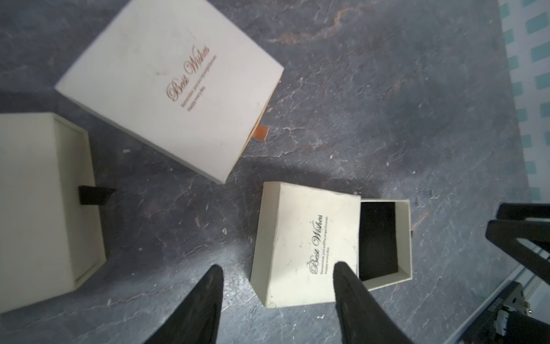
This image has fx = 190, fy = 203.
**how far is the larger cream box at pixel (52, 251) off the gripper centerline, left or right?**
Estimate: 3.9 in to the left.

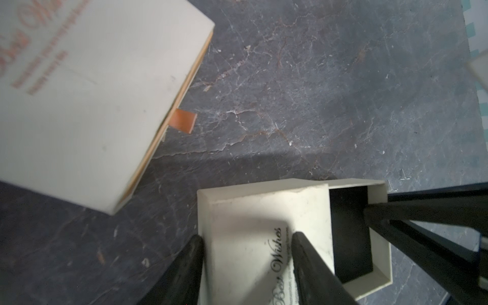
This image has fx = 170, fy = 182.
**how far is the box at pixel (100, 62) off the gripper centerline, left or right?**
Estimate: 2.2 in to the left.

